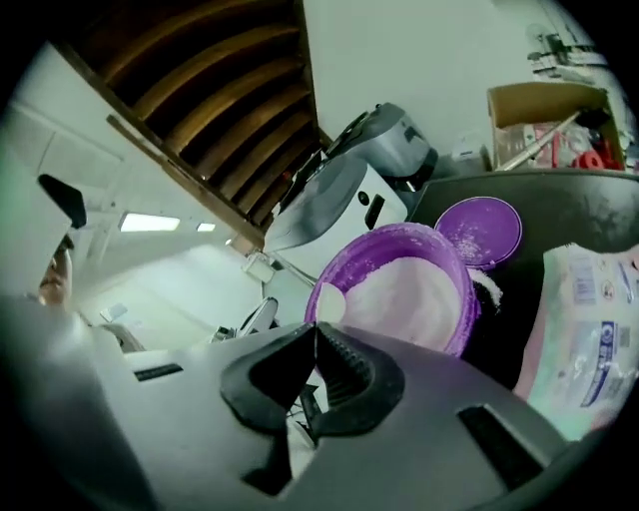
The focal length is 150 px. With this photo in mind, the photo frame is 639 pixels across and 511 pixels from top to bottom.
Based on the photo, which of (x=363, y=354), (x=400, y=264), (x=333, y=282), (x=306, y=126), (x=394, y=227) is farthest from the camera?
(x=306, y=126)

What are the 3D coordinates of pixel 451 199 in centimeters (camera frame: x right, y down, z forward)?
(31.6, -12.2, 28.1)

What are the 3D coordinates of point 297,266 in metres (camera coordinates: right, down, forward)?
(-0.095, 0.071, 0.634)

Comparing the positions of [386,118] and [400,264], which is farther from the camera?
[386,118]

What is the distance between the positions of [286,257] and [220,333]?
0.393 metres

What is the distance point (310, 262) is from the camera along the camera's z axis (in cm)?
53.9

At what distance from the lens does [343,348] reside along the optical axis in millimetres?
73

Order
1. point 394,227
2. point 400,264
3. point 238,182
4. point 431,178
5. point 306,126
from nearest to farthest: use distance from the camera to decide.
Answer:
point 394,227 → point 400,264 → point 431,178 → point 238,182 → point 306,126

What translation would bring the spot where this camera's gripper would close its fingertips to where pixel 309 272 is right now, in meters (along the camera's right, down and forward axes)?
(-0.036, 0.042, 0.516)

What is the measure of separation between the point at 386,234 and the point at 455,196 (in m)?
0.292

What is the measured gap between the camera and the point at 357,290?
0.687 ft

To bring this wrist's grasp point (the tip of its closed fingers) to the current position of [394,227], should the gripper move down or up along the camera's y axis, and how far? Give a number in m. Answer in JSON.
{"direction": "up", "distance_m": 0.078}

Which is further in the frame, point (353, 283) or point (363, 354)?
point (353, 283)

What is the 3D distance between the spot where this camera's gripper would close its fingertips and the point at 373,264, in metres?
0.136

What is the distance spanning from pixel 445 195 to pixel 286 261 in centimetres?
60.9

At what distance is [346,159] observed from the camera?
49.4 cm

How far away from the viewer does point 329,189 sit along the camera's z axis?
441mm

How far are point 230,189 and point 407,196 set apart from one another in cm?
130.4

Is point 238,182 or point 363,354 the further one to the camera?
point 238,182

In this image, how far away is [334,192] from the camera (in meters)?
0.444

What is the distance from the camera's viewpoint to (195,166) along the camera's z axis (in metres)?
0.765

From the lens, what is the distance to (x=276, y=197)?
1.631 m

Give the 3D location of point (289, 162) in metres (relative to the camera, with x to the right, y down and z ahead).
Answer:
(-0.320, -0.930, 1.441)

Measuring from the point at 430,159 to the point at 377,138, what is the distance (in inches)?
17.08

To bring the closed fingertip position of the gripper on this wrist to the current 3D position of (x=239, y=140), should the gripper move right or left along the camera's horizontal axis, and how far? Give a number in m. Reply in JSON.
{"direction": "left", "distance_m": 0.564}

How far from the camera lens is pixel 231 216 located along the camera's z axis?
133.8 cm

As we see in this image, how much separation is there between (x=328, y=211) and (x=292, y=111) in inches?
53.70
